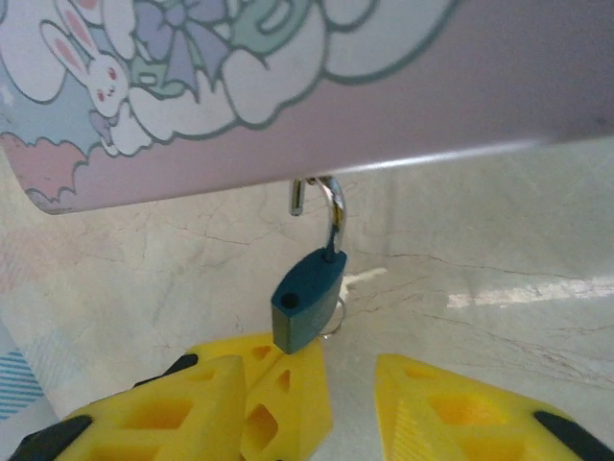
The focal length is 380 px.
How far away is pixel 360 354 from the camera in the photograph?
0.165 metres

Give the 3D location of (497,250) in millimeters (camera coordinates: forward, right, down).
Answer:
(116, 60, 6)

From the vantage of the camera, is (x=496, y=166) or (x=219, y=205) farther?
(x=219, y=205)

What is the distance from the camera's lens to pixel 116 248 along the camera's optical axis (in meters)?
0.257

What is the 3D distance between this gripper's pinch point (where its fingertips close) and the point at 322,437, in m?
0.045

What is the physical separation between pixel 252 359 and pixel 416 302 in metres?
0.063

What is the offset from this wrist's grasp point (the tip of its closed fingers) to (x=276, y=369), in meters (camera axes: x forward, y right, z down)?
(0.023, -0.009, 0.007)

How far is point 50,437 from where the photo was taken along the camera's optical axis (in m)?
0.058

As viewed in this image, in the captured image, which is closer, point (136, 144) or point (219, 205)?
point (136, 144)

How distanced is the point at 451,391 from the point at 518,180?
0.066 m

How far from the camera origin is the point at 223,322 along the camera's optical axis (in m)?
0.216

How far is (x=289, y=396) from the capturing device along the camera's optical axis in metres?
0.113

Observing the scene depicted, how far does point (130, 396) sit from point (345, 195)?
0.313ft

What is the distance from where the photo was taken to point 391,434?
7.7 centimetres

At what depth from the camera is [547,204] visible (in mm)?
104

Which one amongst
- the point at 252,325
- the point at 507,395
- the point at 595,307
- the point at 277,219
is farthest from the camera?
the point at 252,325

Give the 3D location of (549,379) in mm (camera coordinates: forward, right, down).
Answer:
(122, 80, 48)

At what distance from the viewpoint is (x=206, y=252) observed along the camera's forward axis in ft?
0.658

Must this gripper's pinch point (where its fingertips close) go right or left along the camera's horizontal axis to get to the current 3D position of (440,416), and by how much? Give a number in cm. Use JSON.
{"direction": "right", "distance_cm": 2.5}

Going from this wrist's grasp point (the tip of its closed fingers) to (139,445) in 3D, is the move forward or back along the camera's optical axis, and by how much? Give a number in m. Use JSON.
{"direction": "back", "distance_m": 0.035}

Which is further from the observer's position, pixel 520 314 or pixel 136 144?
pixel 520 314

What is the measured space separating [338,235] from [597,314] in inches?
3.07

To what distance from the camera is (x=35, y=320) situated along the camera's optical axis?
43.8 centimetres

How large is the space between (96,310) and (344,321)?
0.251 m

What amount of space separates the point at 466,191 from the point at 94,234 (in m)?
0.252

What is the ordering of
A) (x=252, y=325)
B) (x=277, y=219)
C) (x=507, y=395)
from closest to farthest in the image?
(x=507, y=395) < (x=277, y=219) < (x=252, y=325)

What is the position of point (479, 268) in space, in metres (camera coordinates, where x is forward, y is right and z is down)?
(0.121, 0.057, 0.012)
